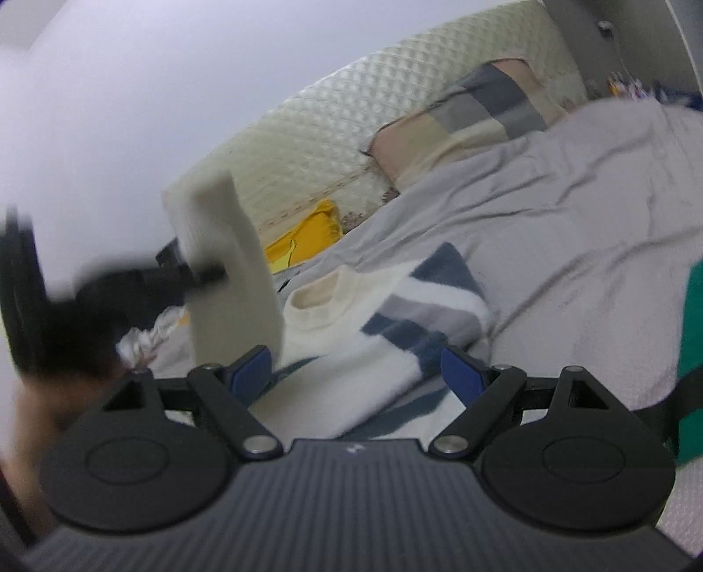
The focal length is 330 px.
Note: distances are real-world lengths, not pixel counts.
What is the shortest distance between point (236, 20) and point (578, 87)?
4.916ft

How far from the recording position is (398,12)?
995mm

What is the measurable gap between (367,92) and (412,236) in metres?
0.693

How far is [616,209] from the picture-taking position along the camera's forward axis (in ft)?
1.278

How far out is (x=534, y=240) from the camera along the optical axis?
0.459 meters

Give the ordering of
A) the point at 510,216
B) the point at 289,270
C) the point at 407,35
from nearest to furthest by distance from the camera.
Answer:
1. the point at 510,216
2. the point at 289,270
3. the point at 407,35

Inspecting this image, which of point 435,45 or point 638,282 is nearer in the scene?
point 638,282

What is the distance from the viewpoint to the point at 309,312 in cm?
57.9

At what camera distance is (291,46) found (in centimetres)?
104.1

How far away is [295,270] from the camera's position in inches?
32.94

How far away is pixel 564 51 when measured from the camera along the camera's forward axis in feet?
3.167

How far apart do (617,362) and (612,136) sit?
0.680 meters

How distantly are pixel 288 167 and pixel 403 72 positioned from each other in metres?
0.558

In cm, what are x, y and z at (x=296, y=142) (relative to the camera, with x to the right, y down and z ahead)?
(-22.9, -49.2, 111.2)

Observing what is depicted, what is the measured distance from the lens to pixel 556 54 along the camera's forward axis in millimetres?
972

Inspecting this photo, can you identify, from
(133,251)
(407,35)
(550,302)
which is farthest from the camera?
(133,251)

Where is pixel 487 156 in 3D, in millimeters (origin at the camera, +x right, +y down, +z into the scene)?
(346, -326, 797)

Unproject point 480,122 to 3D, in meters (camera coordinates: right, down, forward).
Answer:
(0.402, -0.513, 0.943)

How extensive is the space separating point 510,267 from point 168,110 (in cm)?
142.6

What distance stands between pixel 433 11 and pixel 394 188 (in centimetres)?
81.3

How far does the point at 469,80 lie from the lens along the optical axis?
0.969m

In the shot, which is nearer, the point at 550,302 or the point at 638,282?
the point at 638,282

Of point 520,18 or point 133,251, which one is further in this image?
point 133,251
